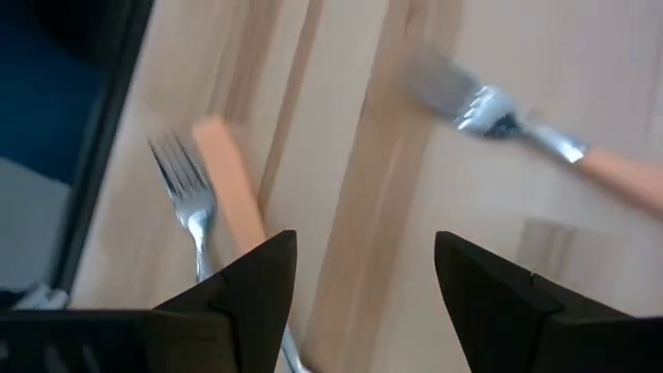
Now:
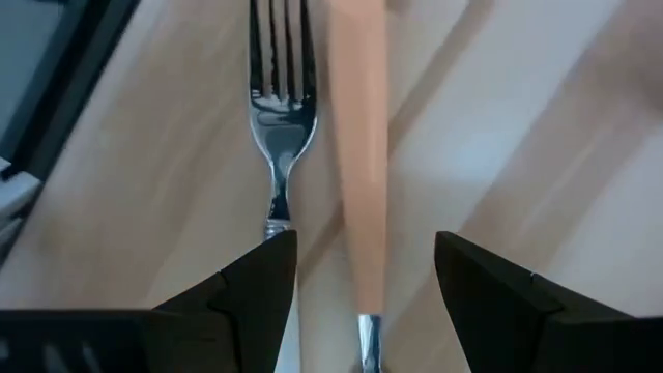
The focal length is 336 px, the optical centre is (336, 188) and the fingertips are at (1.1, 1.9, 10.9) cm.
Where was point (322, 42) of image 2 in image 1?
[201, 164]
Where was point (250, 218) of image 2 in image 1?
[188, 275]
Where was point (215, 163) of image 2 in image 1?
[162, 247]
